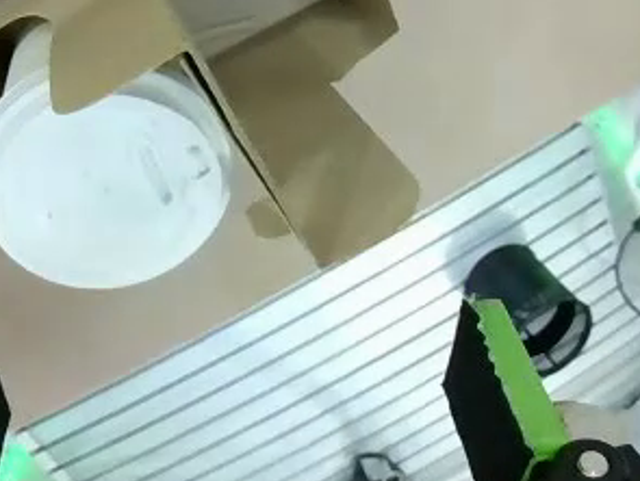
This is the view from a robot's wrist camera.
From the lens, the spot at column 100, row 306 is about 0.474 meters away.
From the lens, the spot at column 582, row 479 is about 0.100 meters away.
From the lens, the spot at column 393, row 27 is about 0.382 meters away.
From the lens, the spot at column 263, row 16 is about 0.413 meters away.
